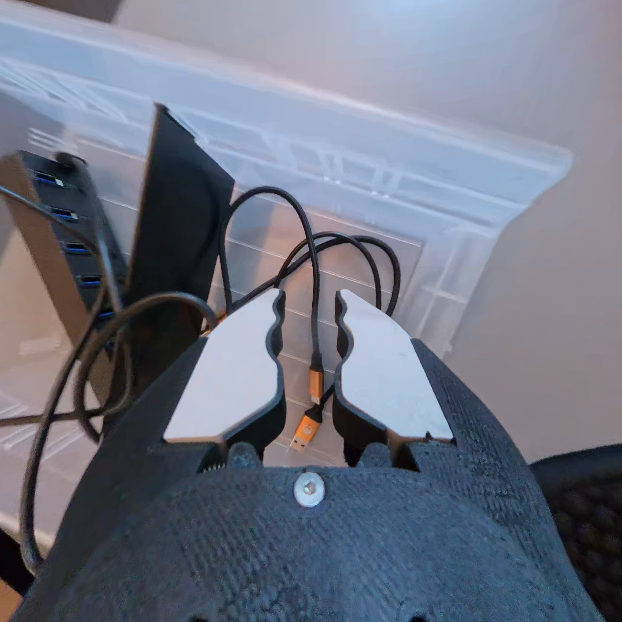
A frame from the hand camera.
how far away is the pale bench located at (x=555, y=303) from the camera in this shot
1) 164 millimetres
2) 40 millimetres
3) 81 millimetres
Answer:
1
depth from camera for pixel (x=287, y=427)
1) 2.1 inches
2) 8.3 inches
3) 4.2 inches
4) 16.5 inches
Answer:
2
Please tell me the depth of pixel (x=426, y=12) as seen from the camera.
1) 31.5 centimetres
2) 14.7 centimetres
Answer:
2
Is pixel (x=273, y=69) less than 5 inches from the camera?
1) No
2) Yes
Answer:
1
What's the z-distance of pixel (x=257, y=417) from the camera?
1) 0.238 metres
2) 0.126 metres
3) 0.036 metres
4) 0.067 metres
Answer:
4
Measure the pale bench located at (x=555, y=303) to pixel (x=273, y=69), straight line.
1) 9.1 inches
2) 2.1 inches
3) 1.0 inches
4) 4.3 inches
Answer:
1
